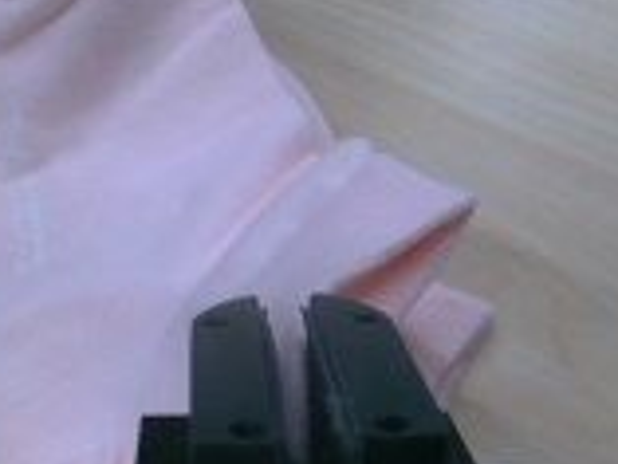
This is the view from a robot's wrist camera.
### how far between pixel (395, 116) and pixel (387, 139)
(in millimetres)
9 millimeters

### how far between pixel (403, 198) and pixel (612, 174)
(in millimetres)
85 millimeters

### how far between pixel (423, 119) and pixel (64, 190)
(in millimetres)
90 millimeters

